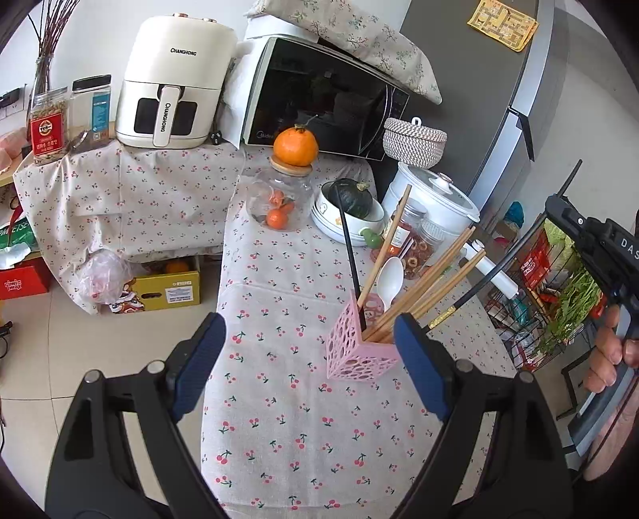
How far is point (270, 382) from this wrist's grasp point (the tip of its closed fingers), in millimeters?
178

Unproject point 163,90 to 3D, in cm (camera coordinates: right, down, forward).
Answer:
(-24.8, -27.6, 29.9)

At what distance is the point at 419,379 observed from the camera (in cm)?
7.8

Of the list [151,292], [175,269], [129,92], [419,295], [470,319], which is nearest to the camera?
[419,295]

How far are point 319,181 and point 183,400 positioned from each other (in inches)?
27.20

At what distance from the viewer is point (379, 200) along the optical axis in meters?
0.826

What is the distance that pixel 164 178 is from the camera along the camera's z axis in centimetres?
44.0

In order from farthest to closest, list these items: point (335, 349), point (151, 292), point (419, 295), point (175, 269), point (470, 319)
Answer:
point (175, 269) → point (151, 292) → point (470, 319) → point (335, 349) → point (419, 295)

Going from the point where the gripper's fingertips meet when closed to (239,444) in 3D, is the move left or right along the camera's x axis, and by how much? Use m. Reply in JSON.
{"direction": "left", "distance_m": 0.070}

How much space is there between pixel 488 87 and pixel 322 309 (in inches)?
32.86

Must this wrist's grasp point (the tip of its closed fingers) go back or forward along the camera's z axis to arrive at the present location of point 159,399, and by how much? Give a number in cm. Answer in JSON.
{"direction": "back", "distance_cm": 7.8}

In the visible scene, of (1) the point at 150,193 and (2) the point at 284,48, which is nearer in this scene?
(2) the point at 284,48

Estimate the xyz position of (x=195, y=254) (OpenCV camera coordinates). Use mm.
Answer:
(-291, 9, 585)

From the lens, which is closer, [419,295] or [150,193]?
[419,295]

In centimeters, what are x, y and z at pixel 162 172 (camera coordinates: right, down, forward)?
(-30.6, -16.5, 43.0)

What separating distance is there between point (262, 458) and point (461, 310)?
1.635ft

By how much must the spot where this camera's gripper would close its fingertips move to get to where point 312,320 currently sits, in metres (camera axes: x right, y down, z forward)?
(0.006, 0.065, 0.215)

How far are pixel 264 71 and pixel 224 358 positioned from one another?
481 mm

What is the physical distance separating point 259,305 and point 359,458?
0.244 metres

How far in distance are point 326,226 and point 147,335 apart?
0.523m

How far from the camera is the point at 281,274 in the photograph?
1.296 ft

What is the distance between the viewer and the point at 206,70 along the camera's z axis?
360 millimetres

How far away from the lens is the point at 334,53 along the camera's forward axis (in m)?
0.397

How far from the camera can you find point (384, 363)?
25.5 cm

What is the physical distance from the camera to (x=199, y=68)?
1.129 feet

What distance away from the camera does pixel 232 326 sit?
0.297 metres

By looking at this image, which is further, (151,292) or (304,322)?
(151,292)
